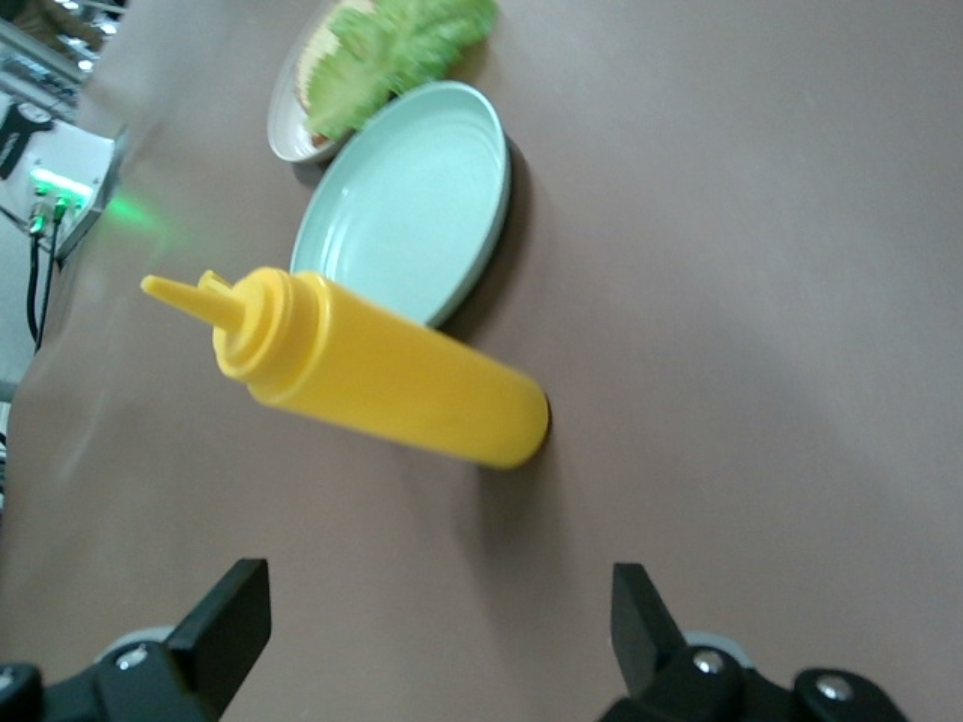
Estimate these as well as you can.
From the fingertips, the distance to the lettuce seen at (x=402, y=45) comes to 16 inches.
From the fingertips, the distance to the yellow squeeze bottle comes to 3 inches.
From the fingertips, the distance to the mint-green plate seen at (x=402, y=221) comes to 12 inches.
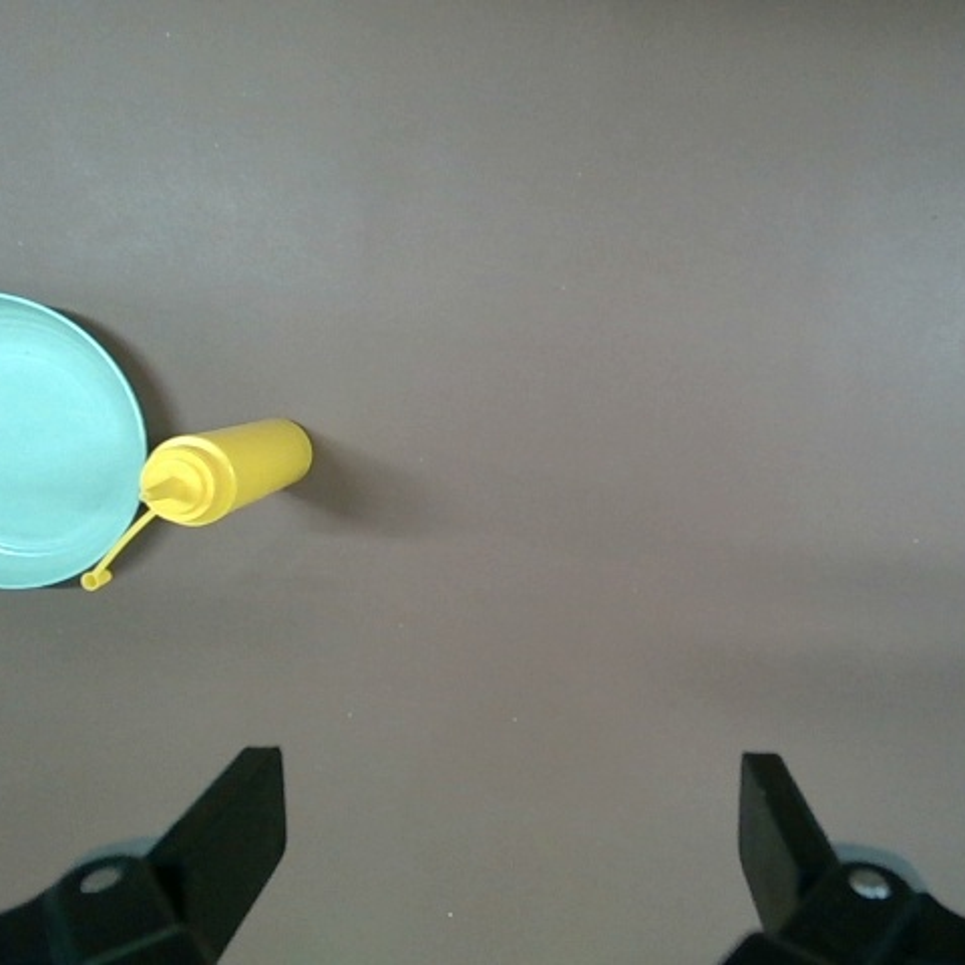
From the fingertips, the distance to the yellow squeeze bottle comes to 12 inches.
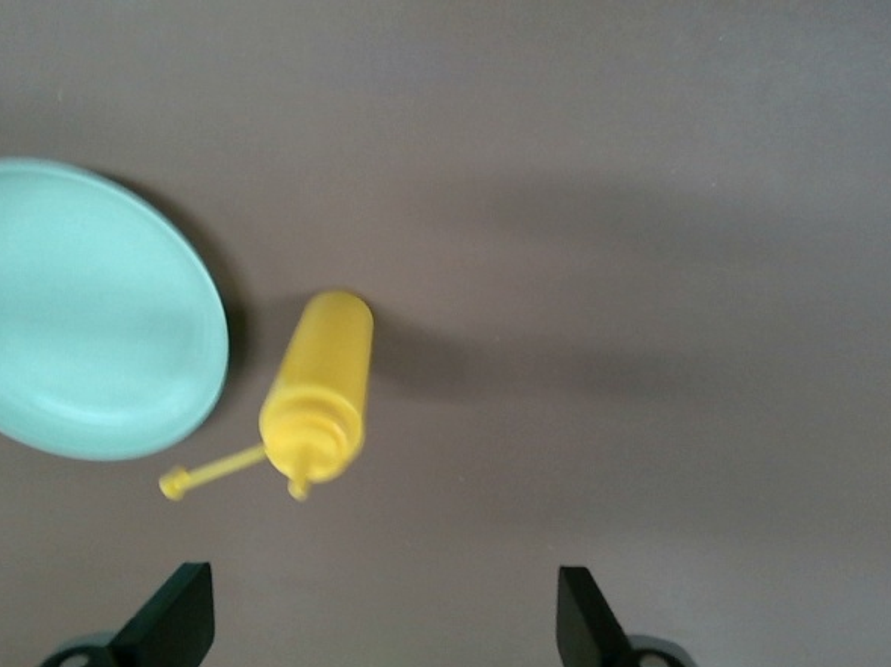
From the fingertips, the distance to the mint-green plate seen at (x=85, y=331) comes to 13 inches.
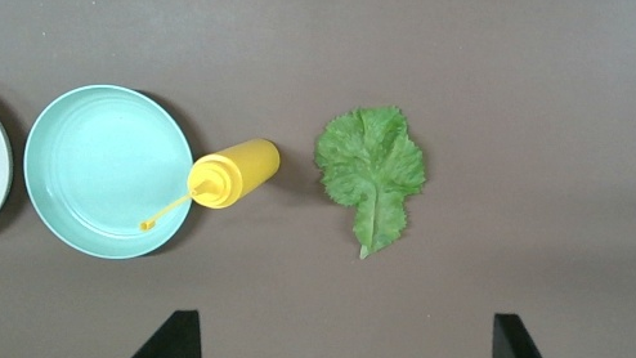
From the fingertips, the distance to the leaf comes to 15 inches.
